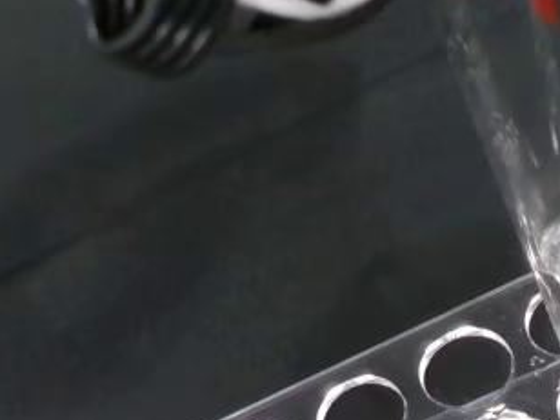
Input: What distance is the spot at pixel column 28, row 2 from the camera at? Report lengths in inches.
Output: 21.7 in
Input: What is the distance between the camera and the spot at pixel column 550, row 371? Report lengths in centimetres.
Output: 22.6 cm
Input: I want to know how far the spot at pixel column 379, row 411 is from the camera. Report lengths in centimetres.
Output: 30.1 cm
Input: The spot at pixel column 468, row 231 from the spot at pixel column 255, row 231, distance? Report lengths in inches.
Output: 3.0 in
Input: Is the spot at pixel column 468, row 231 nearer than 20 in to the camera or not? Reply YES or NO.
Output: YES
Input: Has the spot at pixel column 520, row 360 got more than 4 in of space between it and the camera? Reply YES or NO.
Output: YES
